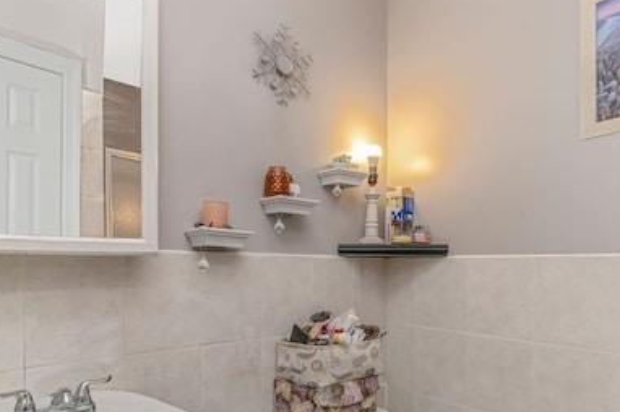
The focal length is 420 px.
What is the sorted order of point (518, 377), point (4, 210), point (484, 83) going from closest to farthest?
point (4, 210), point (518, 377), point (484, 83)

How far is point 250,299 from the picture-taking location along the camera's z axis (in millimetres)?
1323

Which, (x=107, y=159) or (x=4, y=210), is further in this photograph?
(x=107, y=159)

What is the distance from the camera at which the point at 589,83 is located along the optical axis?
129 centimetres

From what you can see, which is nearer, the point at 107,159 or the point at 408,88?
the point at 107,159

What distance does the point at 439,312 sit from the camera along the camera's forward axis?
153 centimetres

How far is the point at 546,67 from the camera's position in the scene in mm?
1392

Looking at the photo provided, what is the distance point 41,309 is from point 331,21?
54.9 inches

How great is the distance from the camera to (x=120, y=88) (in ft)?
3.62

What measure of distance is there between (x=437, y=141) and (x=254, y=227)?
0.78 m

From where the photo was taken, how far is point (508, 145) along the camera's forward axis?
145cm

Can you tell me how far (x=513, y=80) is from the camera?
57.6 inches

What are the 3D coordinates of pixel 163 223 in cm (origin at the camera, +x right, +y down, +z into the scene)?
(-42, 5, 118)

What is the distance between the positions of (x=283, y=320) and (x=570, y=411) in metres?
0.89

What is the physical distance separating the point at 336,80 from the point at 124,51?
0.82 metres

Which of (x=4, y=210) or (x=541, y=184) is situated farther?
(x=541, y=184)

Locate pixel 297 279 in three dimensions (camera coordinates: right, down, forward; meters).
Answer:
(-0.04, 0.26, 1.46)

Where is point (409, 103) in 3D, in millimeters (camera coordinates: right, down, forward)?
(399, -406, 1768)

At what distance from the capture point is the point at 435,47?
1.70 m

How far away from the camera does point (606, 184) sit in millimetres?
1232

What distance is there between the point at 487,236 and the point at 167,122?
1.09 metres

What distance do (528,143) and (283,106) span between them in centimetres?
82

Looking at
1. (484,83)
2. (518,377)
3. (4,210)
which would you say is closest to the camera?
(4,210)
